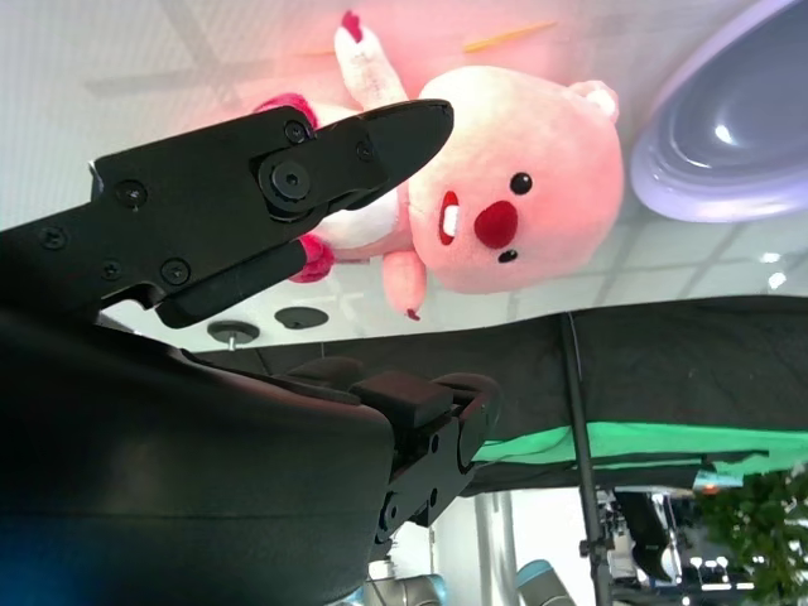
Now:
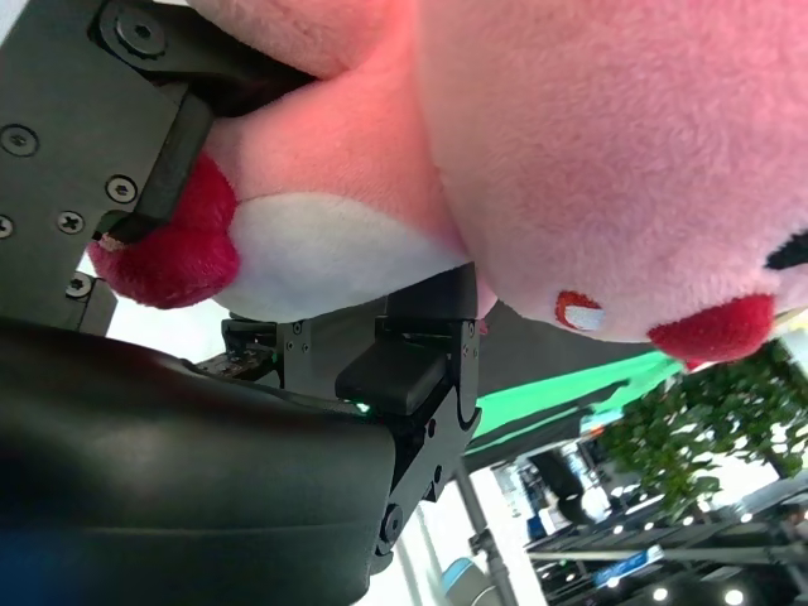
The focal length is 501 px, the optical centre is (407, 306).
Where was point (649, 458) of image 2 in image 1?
[750, 539]
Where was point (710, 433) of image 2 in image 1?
out of view
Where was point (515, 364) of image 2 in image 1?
[660, 403]
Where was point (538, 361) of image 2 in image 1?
[682, 407]
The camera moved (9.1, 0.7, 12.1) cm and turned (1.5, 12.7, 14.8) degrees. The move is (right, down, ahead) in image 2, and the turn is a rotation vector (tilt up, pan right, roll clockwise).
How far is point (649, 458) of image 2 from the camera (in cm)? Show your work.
In image 1: (750, 539)
Lens distortion: small
Corrected for the turn = (750, 539) rotated by (-1.5, -12.7, -14.8) degrees = (652, 454)
Shift in y = 454 − 458 = -4 px, too small to triangulate
Depth by eye ≈ 360.3 cm
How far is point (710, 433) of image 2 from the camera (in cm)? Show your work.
In image 1: out of view, so can't triangulate
Depth by eye ≈ 343.4 cm
